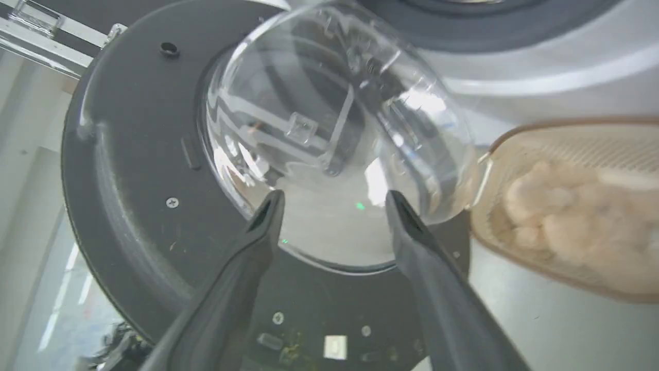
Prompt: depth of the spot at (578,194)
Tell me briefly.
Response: The distance between the lens and the spot at (578,194) is 14.1 in.

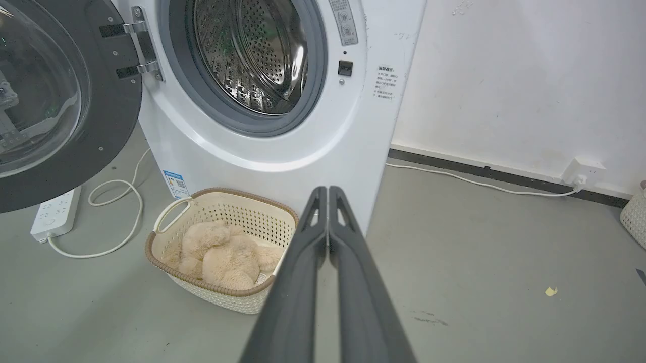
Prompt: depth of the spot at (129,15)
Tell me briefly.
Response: The distance between the lens and the spot at (129,15) is 18.0 in.

